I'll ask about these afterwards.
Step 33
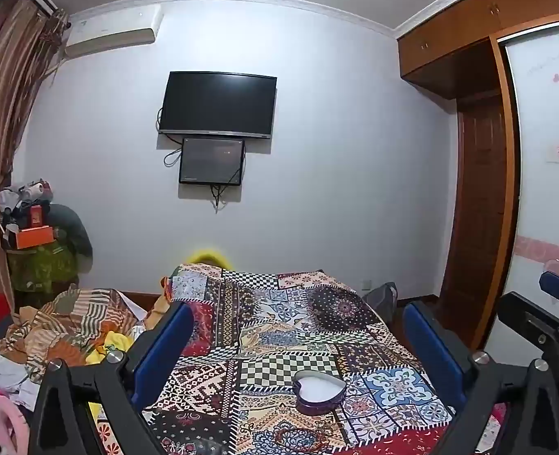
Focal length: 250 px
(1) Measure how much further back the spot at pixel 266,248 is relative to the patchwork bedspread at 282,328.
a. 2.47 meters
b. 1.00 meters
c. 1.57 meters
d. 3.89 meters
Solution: b
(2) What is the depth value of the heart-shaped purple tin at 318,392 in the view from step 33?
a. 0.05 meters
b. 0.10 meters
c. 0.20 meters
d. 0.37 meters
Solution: d
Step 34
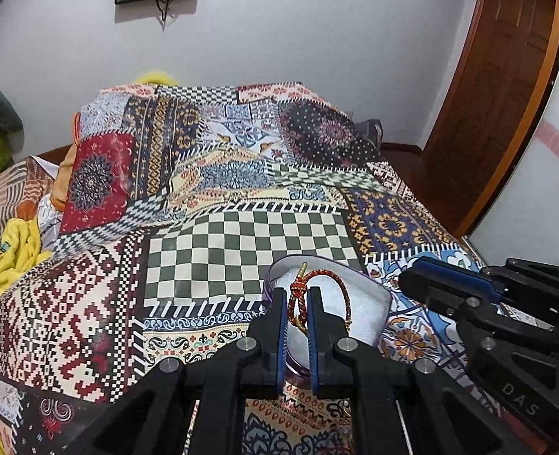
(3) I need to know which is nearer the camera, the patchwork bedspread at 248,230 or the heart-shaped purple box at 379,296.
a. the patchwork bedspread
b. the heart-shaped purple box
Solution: b
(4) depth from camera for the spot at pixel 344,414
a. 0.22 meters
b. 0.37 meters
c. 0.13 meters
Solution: c
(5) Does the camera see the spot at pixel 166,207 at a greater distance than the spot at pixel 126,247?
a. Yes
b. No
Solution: a
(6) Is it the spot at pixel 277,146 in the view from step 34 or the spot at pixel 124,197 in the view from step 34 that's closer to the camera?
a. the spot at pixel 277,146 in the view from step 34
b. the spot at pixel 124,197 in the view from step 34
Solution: b
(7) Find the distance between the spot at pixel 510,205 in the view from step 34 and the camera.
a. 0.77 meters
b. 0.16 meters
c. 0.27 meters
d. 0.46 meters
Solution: a
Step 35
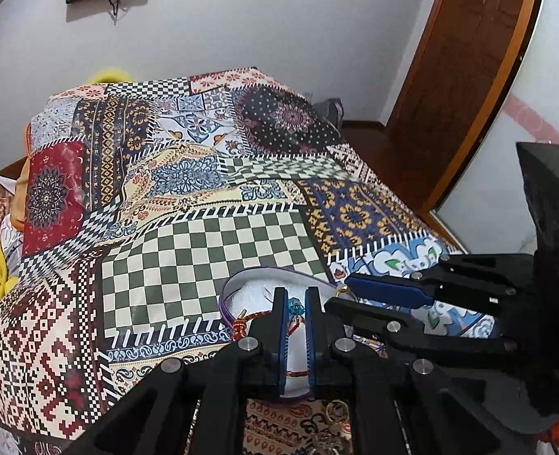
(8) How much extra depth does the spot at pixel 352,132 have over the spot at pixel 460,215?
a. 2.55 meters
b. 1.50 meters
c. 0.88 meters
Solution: c
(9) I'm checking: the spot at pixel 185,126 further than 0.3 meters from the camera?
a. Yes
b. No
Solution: a
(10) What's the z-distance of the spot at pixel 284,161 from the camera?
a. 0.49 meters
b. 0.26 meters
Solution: a
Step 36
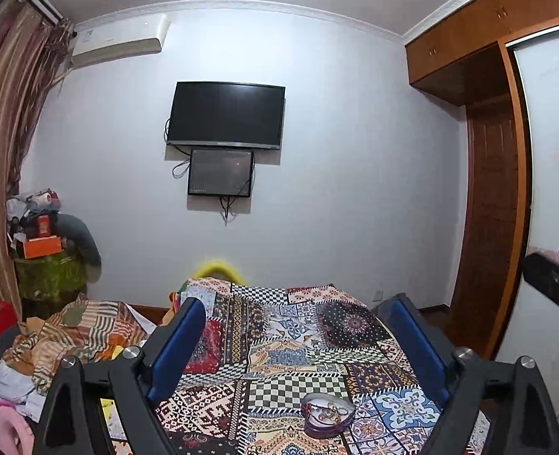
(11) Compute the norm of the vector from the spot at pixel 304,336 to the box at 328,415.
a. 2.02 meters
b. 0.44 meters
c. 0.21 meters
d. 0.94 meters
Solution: b
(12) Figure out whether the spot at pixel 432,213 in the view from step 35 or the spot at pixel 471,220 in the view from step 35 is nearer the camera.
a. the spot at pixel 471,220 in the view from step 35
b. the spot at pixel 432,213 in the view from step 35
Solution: a
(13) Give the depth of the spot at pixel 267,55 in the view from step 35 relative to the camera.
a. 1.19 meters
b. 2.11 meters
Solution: a
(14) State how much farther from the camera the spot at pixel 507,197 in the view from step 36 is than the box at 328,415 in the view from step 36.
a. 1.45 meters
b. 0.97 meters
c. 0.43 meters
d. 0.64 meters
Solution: b
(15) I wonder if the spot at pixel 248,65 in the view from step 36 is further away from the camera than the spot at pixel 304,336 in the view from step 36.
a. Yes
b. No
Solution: a
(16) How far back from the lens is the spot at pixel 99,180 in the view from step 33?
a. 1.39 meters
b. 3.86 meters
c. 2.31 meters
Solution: a
